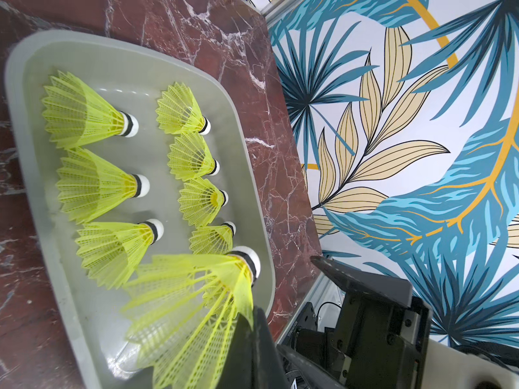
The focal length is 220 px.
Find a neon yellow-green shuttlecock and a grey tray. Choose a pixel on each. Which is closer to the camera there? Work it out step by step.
Neon yellow-green shuttlecock: pixel (81, 118), depth ~ 19.3 cm
Grey tray: pixel (126, 72), depth ~ 25.0 cm
Depths: 19.3 < 25.0
Answer: neon yellow-green shuttlecock
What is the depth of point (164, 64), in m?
0.261
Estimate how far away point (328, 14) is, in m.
0.583
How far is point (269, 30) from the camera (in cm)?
68.3
